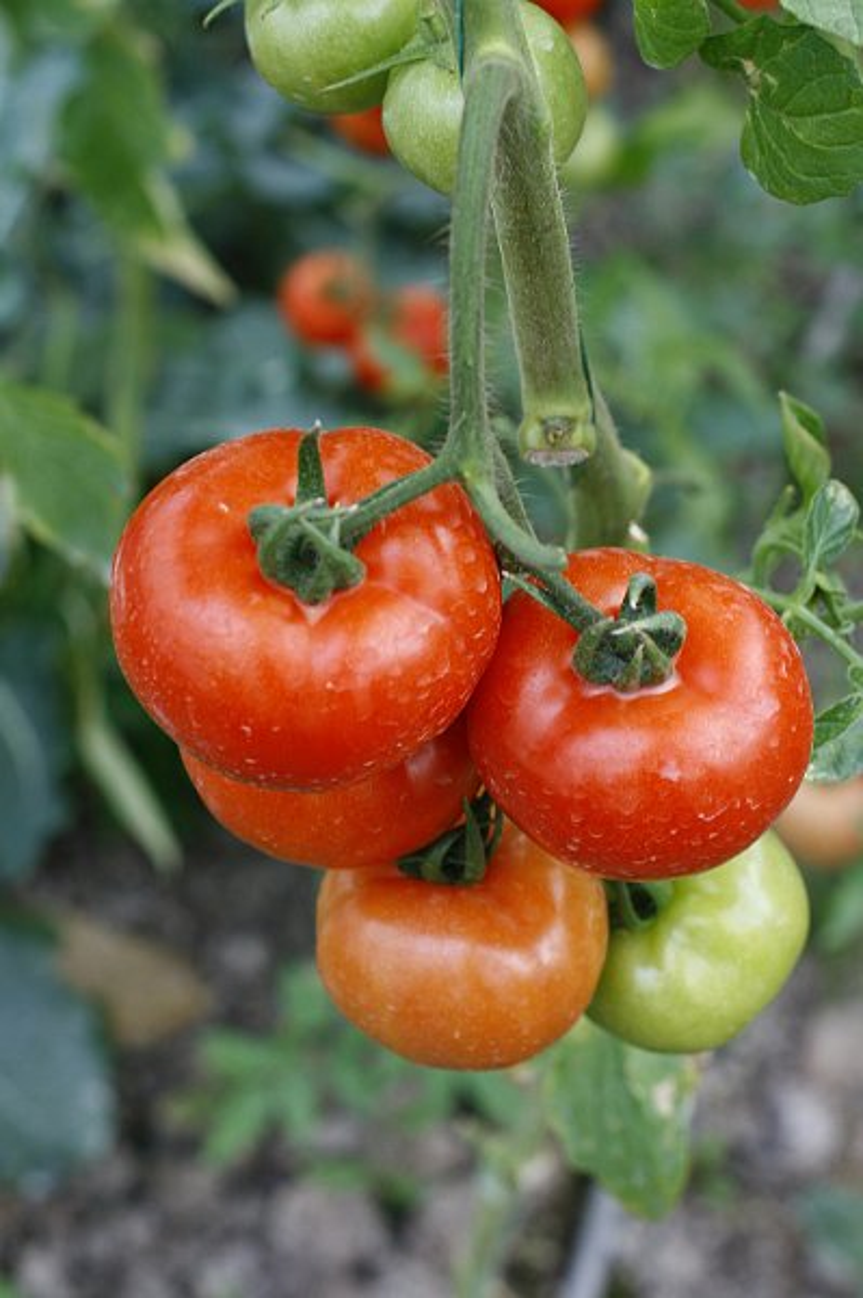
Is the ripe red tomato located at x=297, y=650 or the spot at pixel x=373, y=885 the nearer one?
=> The ripe red tomato located at x=297, y=650.
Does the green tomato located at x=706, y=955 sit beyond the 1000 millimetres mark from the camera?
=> No.
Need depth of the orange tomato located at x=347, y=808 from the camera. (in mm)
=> Approx. 488 millimetres.
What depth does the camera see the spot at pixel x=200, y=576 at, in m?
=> Approx. 0.43 metres.
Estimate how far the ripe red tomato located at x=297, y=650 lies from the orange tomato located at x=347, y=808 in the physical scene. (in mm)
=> Approx. 67 millimetres.
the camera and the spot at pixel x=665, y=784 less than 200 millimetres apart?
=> No.
